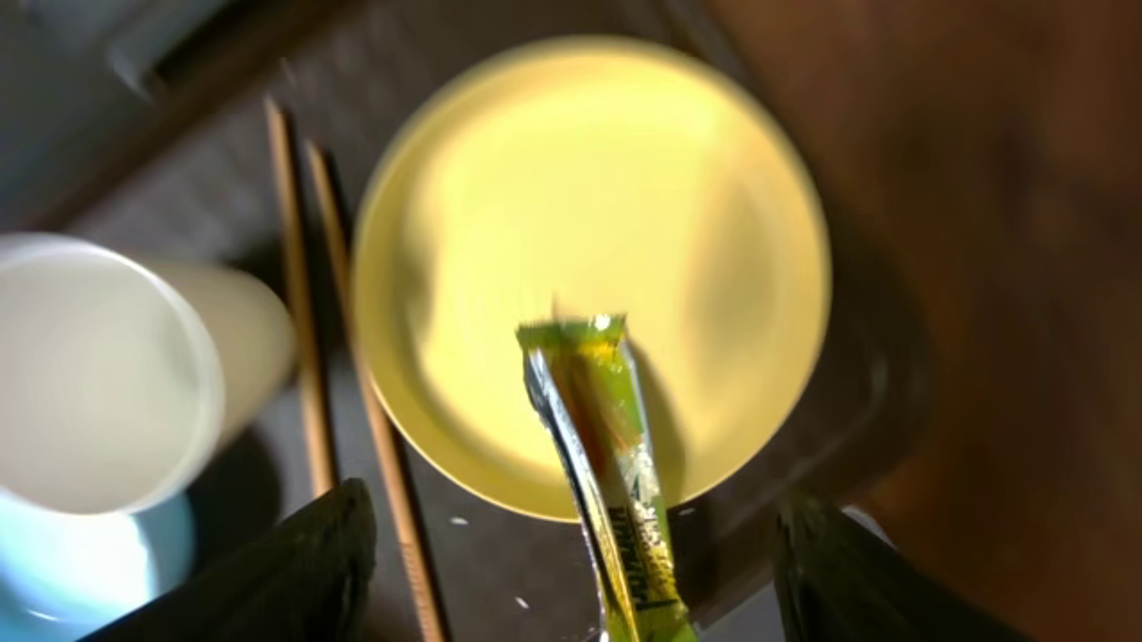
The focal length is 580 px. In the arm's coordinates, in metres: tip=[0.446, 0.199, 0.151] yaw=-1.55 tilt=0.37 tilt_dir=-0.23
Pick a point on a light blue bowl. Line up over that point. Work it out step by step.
Light blue bowl: pixel (90, 564)
Going straight down, the gripper lands at: (533, 379)
Gap right in the picture ≈ -0.187 m
Gap up in the picture ≈ -0.080 m
Picture right, in the arm's axes = (cos(yaw), sin(yaw)) = (cos(-1.55), sin(-1.55)) = (0.021, -1.000)
Picture up, in the arm's axes = (-sin(yaw), cos(yaw)) = (1.000, 0.021)
Move = gap right × picture right + gap up × picture up = -0.187 × (0.021, -1.000) + (-0.080) × (1.000, 0.021) = (-0.084, 0.185) m
Goal = tip + move = (0.446, 0.199) + (-0.084, 0.185) = (0.362, 0.384) m
Length of the move = √((-0.084)² + 0.185²) = 0.203 m
Lined up before the move (within 0.02 m)? 0.203 ≥ 0.02, so no
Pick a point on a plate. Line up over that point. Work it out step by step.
Plate: pixel (593, 188)
Going straight down, the gripper lands at: (533, 379)
Gap right in the picture ≈ 0.025 m
Gap up in the picture ≈ 0.079 m
Picture right, in the arm's axes = (cos(yaw), sin(yaw)) = (cos(-1.55), sin(-1.55)) = (0.021, -1.000)
Picture up, in the arm's axes = (-sin(yaw), cos(yaw)) = (1.000, 0.021)
Move = gap right × picture right + gap up × picture up = 0.025 × (0.021, -1.000) + 0.079 × (1.000, 0.021) = (0.080, -0.023) m
Goal = tip + move = (0.446, 0.199) + (0.080, -0.023) = (0.526, 0.176) m
Length of the move = √(0.080² + (-0.023)²) = 0.083 m
Lined up before the move (within 0.02 m)? 0.083 ≥ 0.02, so no
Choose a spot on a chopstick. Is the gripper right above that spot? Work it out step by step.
Chopstick: pixel (398, 493)
Going straight down, the gripper lands at: (533, 379)
Gap right in the picture ≈ -0.057 m
Gap up in the picture ≈ -0.051 m
Picture right, in the arm's axes = (cos(yaw), sin(yaw)) = (cos(-1.55), sin(-1.55)) = (0.021, -1.000)
Picture up, in the arm's axes = (-sin(yaw), cos(yaw)) = (1.000, 0.021)
Move = gap right × picture right + gap up × picture up = -0.057 × (0.021, -1.000) + (-0.051) × (1.000, 0.021) = (-0.052, 0.056) m
Goal = tip + move = (0.446, 0.199) + (-0.052, 0.056) = (0.394, 0.255) m
Length of the move = √((-0.052)² + 0.056²) = 0.076 m
Lined up (within 0.02 m)? 0.076 ≥ 0.02, so no
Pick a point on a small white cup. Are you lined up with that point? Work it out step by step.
Small white cup: pixel (148, 346)
Going straight down, the gripper lands at: (533, 379)
Gap right in the picture ≈ -0.148 m
Gap up in the picture ≈ 0.015 m
Picture right, in the arm's axes = (cos(yaw), sin(yaw)) = (cos(-1.55), sin(-1.55)) = (0.021, -1.000)
Picture up, in the arm's axes = (-sin(yaw), cos(yaw)) = (1.000, 0.021)
Move = gap right × picture right + gap up × picture up = -0.148 × (0.021, -1.000) + 0.015 × (1.000, 0.021) = (0.012, 0.148) m
Goal = tip + move = (0.446, 0.199) + (0.012, 0.148) = (0.458, 0.347) m
Length of the move = √(0.012² + 0.148²) = 0.148 m
Lined up (within 0.02 m)? 0.148 ≥ 0.02, so no
